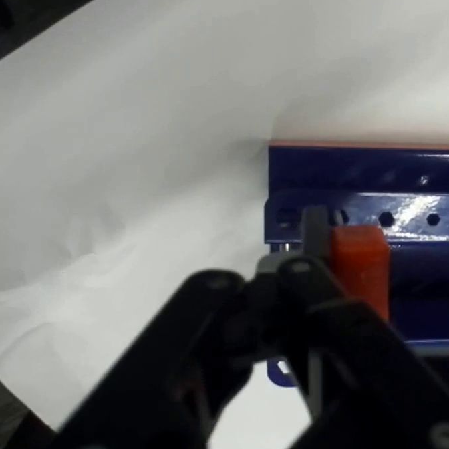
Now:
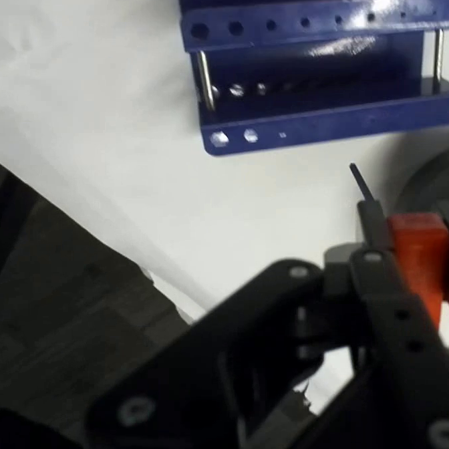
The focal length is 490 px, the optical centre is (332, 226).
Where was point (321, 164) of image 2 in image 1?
hidden
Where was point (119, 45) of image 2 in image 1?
[195, 252]
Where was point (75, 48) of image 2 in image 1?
[142, 254]
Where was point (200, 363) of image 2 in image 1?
on the gripper
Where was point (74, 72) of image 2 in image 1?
[135, 281]
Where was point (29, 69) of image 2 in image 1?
[82, 277]
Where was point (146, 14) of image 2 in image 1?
[232, 216]
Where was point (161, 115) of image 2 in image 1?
hidden
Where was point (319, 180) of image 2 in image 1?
hidden
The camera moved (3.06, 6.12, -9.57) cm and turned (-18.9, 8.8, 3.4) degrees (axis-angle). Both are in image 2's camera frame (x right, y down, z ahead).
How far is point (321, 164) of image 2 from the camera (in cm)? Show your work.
Match in image 1: hidden, so can't triangulate
Depth by eye ≈ 43.6 cm
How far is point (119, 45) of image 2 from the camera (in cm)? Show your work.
Match in image 1: (195, 252)
Lens distortion: small
Without the rotation = (195, 252) rotated by (18.9, -8.8, -3.4) degrees = (99, 95)
Shift in y = 95 − 45 = 50 px
Pixels from centre = 95 − 226 = -131 px
Depth = (focal length × move down − pixels from centre × move ahead) ÷ shift = (490 × 6.12 − (-131) × (-9.57)) ÷ 50 = (2998.8 − 1253.67) ÷ 50 = 1745.13 ÷ 50 = 34.9 cm
